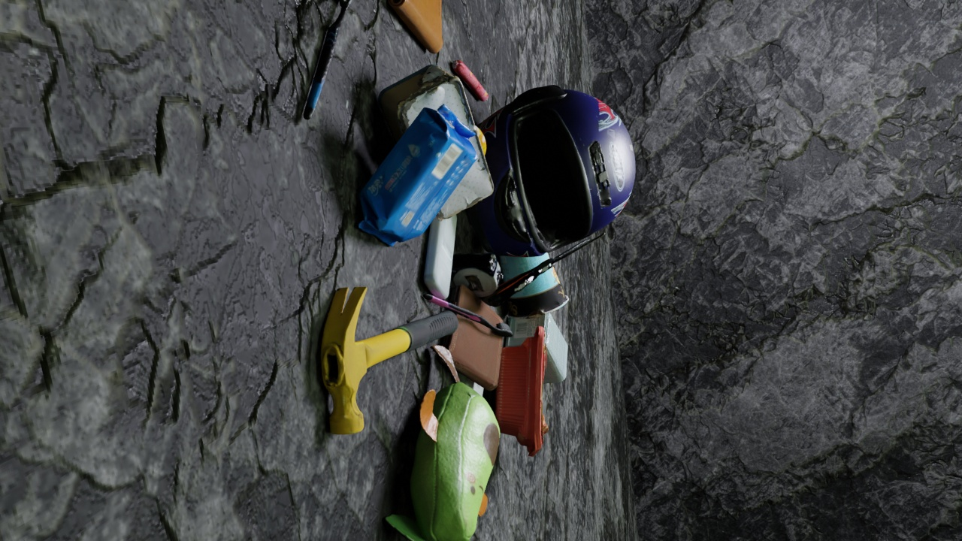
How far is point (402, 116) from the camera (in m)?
0.78
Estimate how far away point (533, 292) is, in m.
1.15
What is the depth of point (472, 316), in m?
0.91
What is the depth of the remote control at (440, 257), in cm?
89.7
